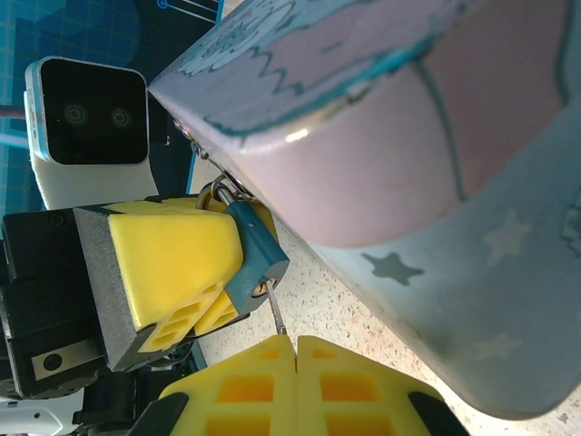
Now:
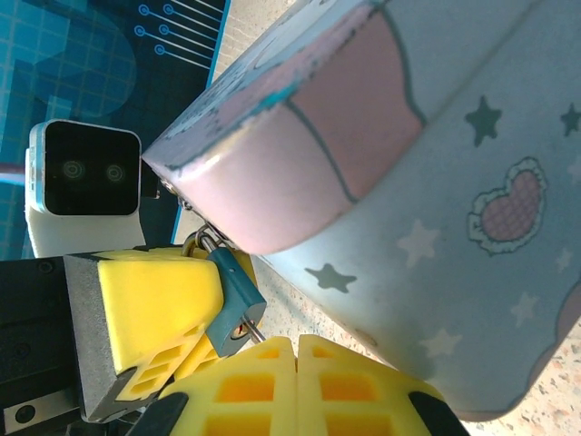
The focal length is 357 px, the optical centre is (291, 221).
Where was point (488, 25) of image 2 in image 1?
out of view
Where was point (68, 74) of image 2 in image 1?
[71, 33]
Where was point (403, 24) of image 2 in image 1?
out of view
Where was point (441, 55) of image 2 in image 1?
out of view
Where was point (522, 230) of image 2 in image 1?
out of view
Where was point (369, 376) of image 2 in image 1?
on the gripper
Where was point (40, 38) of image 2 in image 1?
out of view
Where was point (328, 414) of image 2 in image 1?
on the gripper
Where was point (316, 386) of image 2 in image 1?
on the gripper
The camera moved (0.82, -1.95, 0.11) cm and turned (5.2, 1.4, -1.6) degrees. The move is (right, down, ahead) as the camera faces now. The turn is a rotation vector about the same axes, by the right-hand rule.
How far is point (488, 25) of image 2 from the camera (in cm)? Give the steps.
In image 1: out of view, so can't triangulate
Depth ≈ 5.0 cm
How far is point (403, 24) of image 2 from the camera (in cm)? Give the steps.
In image 1: out of view, so can't triangulate
Depth ≈ 4.7 cm
